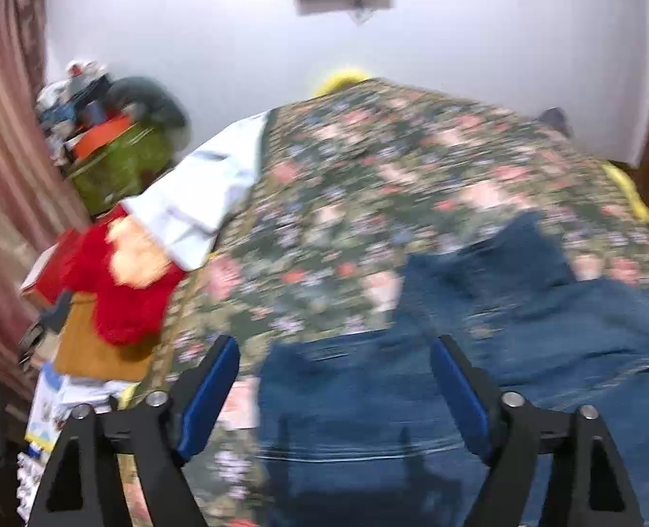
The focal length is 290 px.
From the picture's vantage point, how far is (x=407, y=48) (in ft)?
3.482

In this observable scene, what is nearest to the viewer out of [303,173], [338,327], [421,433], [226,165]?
[421,433]

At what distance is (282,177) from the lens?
488mm

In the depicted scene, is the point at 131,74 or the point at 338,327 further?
the point at 131,74

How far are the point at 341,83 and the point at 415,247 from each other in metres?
1.220

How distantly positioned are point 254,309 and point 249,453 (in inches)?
6.44

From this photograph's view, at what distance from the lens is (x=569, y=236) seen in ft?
0.899

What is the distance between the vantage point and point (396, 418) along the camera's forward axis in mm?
231

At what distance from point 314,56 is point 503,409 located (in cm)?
146.4

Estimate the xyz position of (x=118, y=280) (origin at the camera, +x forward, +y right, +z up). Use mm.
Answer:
(366, -314, -27)

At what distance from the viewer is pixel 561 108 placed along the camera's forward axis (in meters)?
1.091

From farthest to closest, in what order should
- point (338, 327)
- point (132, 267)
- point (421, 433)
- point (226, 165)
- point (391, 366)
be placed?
point (226, 165) > point (132, 267) > point (338, 327) > point (391, 366) > point (421, 433)

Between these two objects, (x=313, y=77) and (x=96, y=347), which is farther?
(x=313, y=77)

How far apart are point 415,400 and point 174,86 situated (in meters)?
1.656

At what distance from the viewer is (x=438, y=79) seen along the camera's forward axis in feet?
3.779

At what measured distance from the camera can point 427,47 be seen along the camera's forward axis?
40.92 inches

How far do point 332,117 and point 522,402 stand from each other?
63.9 centimetres

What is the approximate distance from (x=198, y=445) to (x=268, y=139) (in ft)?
2.022

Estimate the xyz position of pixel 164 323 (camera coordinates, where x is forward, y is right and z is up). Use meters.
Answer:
(0.319, -0.197, -0.074)

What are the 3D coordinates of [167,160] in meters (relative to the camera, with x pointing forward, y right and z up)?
(1.370, -0.863, 0.559)

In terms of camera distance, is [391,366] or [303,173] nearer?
[391,366]

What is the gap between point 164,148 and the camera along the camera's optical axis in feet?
4.403

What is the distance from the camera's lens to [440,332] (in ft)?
0.891
